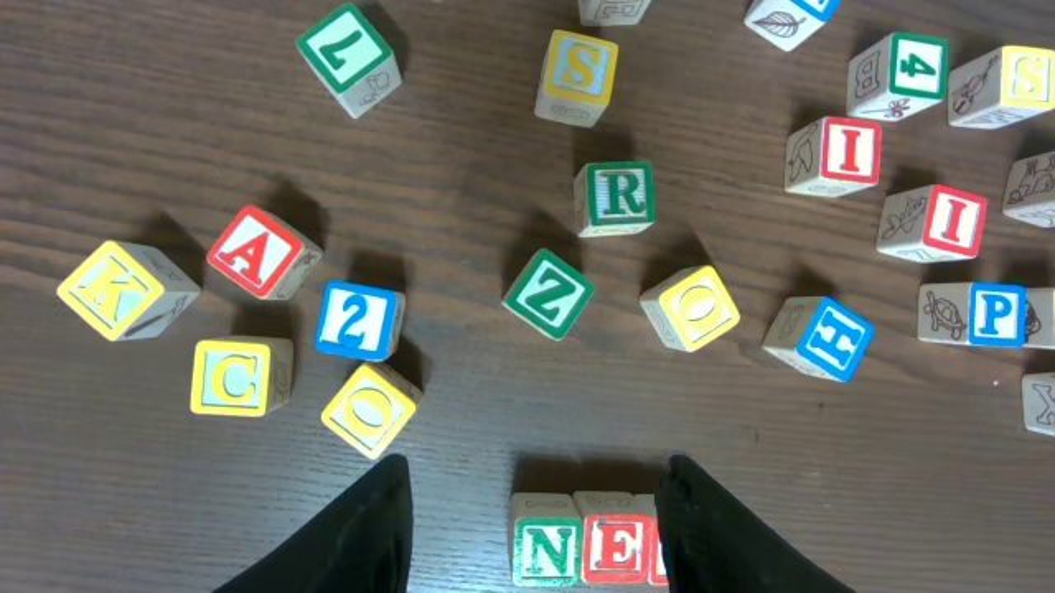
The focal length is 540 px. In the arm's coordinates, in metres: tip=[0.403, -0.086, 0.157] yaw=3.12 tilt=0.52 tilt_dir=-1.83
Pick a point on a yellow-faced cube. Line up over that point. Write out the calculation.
Yellow-faced cube: at (689, 307)
Where the gripper would land: (484, 381)
Error right in the image ≈ 0.089 m
Error up in the image ≈ 0.036 m
Image right, in the arm's axes = (cos(yaw), sin(yaw)) = (cos(3.12), sin(3.12)) = (-1.000, 0.022)
Image up, in the arm's axes = (-sin(yaw), cos(yaw)) = (-0.022, -1.000)
Move = error right × image right + error up × image up = 0.089 × (-1.000, 0.022) + 0.036 × (-0.022, -1.000) = (-0.090, -0.034) m
New position = tip + move = (0.403, -0.086) + (-0.090, -0.034) = (0.313, -0.120) m
Distance to move = √((-0.090)² + (-0.034)²) = 0.096 m
Lined up to begin with (within 0.02 m)? 0.096 ≥ 0.02, so no
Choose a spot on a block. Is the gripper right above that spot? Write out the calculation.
Block: at (126, 289)
Where the gripper would land: (484, 381)
Error right in the image ≈ -0.145 m
Error up in the image ≈ 0.041 m
Image right, in the arm's axes = (cos(yaw), sin(yaw)) = (cos(3.12), sin(3.12)) = (-1.000, 0.022)
Image up, in the arm's axes = (-sin(yaw), cos(yaw)) = (-0.022, -1.000)
Move = error right × image right + error up × image up = -0.145 × (-1.000, 0.022) + 0.041 × (-0.022, -1.000) = (0.144, -0.044) m
New position = tip + move = (0.403, -0.086) + (0.144, -0.044) = (0.547, -0.130) m
Distance to move = √(0.144² + (-0.044)²) = 0.151 m
Lined up (within 0.02 m)? 0.151 ≥ 0.02, so no
